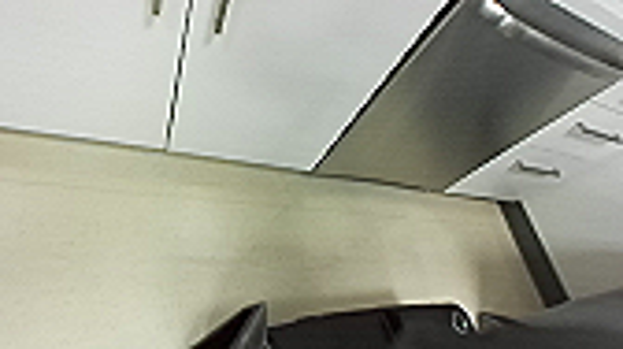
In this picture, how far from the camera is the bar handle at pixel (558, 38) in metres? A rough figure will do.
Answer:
0.74 metres
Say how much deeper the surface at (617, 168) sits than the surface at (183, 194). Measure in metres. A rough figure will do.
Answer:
0.22 metres
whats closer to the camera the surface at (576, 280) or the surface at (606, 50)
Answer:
the surface at (606, 50)
